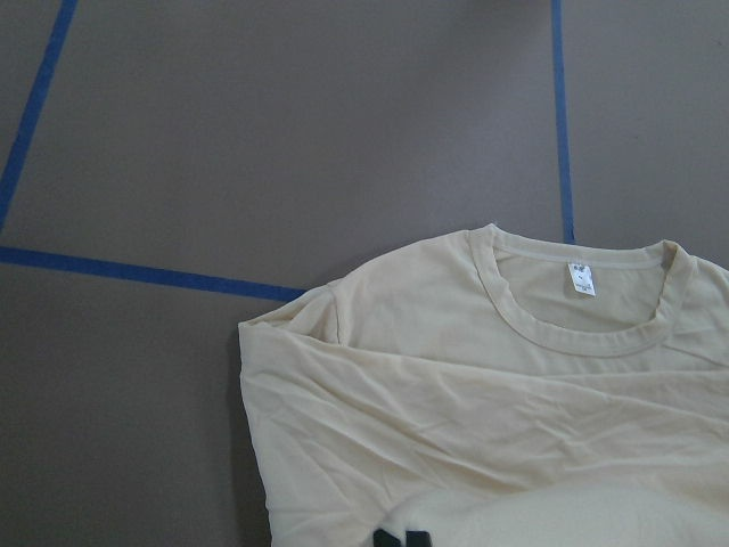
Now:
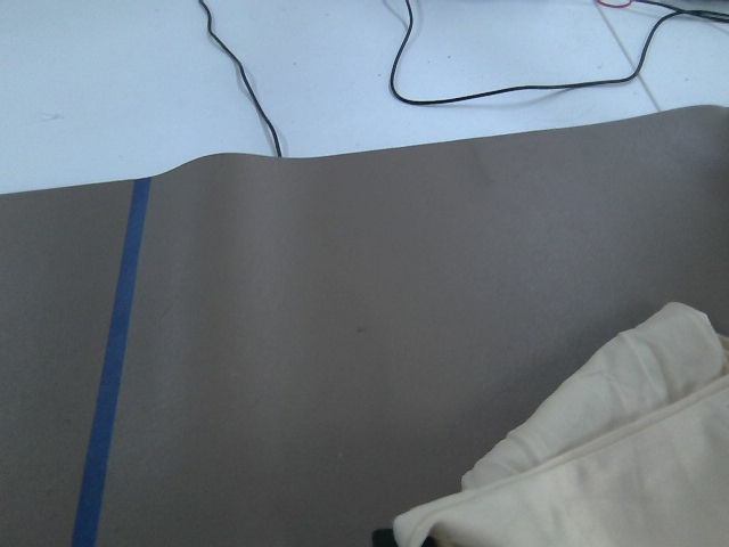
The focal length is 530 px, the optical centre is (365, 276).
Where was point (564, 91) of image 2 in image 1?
out of view
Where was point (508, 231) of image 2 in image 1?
out of view
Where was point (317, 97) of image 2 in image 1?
out of view
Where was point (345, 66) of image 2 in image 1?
out of view
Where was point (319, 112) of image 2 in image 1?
out of view
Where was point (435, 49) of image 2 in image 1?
out of view
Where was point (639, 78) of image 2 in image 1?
out of view
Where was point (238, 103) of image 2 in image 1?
out of view
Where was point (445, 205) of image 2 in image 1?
out of view
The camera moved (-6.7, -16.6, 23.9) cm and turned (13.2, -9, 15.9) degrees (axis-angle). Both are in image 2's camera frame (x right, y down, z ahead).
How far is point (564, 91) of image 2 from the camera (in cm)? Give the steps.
In image 1: out of view, so can't triangulate
Estimated depth ≈ 50.8 cm
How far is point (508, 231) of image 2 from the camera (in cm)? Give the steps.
In image 1: out of view, so can't triangulate
Estimated depth ≈ 28.9 cm
